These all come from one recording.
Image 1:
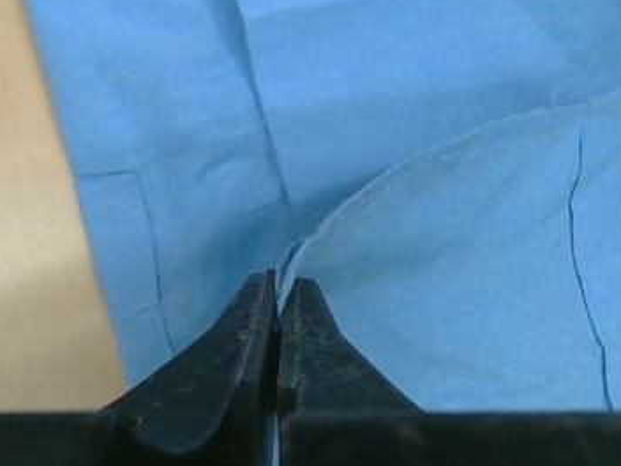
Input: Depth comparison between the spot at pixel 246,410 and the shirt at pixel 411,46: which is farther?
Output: shirt at pixel 411,46
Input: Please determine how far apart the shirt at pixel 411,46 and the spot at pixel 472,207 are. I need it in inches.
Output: 2.3
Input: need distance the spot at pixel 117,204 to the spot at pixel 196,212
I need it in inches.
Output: 1.0
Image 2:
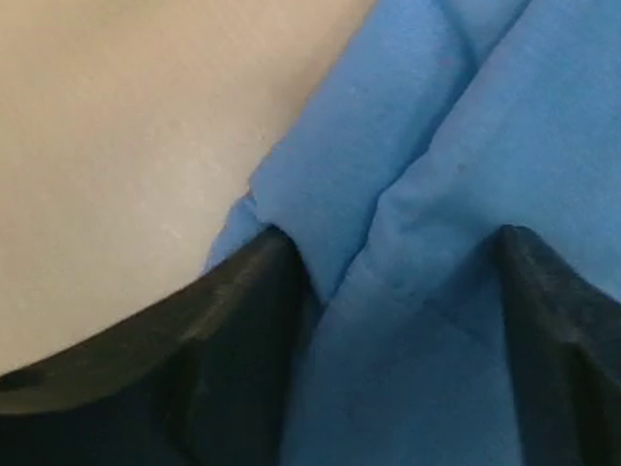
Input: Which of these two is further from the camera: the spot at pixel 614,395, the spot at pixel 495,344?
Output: spot at pixel 495,344
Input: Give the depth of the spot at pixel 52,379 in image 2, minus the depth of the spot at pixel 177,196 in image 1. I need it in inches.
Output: -5.5
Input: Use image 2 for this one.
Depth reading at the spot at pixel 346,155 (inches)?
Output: 5.5
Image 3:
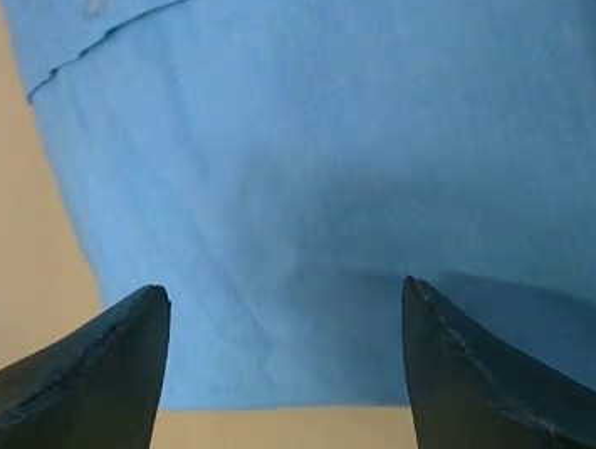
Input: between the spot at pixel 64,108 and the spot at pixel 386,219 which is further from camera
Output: spot at pixel 64,108
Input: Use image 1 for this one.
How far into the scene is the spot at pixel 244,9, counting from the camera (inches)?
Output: 8.5
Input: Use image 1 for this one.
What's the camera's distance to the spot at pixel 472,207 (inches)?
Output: 8.7
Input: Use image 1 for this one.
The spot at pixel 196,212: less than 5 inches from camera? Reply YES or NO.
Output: NO
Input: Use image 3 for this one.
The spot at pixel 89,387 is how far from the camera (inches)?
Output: 3.8
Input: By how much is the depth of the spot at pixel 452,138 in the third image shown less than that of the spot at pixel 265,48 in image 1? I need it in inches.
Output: 3.0
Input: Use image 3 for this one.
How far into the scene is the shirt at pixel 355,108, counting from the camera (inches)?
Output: 6.3
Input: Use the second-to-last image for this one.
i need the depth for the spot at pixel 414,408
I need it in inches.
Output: 6.0
